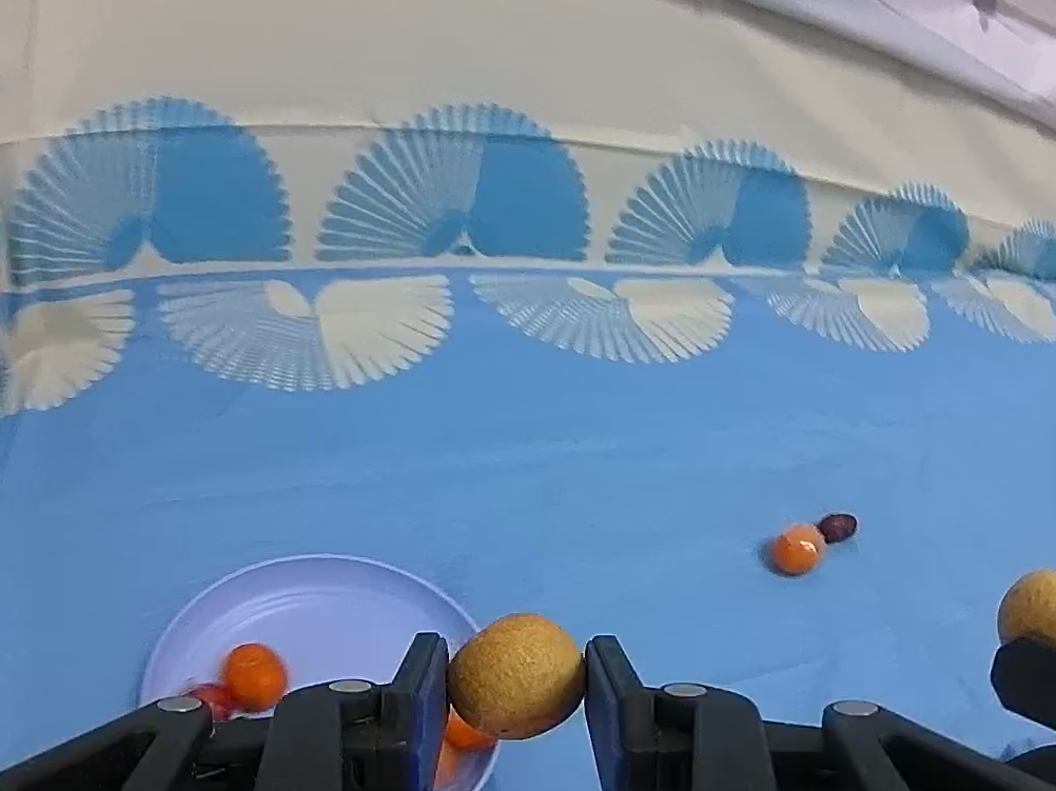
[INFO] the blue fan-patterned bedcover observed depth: 63 cm
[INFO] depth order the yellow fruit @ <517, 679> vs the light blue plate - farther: the light blue plate
